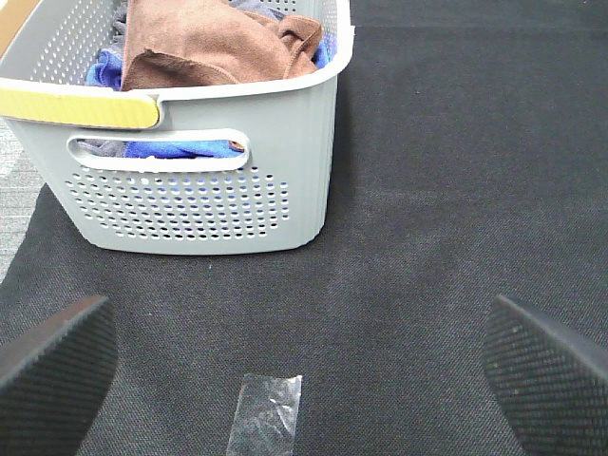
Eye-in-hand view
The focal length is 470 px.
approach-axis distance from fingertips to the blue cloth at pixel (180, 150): 27.7 centimeters
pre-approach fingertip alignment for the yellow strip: left: 13.2 centimeters, up: 2.8 centimeters
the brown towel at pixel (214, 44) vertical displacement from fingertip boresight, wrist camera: up: 5.7 centimeters
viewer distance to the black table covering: 48.0 centimeters
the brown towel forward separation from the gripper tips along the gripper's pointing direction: 41.3 centimeters
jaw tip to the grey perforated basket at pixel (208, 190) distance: 24.5 centimeters
